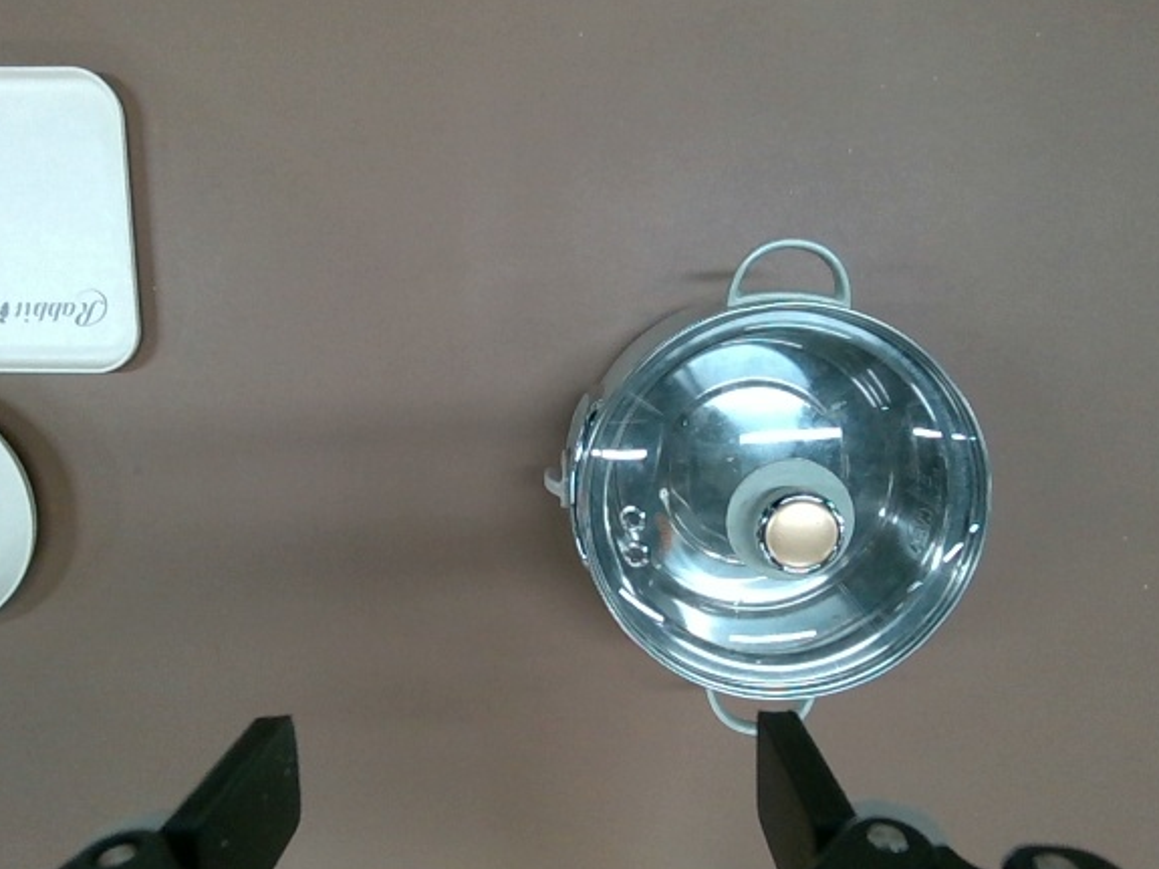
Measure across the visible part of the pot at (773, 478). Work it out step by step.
True size ≈ 24.2 cm
Edges: (628, 634), (925, 353)
Size in the image = √((925 − 628)² + (634 − 353)²) = 409 px
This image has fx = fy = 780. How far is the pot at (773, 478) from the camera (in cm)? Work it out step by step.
Distance = focal length × true size ÷ size in the image = 780 × 24.2 ÷ 409 = 46.2 cm
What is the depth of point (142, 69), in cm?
56.4
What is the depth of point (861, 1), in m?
0.535
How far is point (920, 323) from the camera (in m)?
0.568
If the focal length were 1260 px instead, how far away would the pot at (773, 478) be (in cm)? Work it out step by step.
Distance = focal length × true size ÷ size in the image = 1260 × 24.2 ÷ 409 = 74.6 cm
